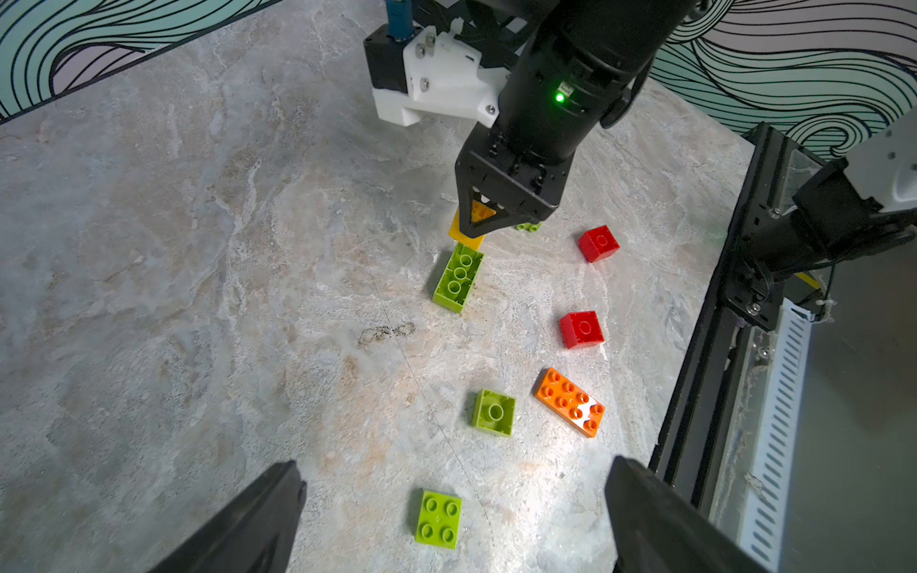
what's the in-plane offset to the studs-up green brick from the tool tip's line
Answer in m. 0.011 meters left, 0.180 meters down
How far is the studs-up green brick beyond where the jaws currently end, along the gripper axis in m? 0.090 meters
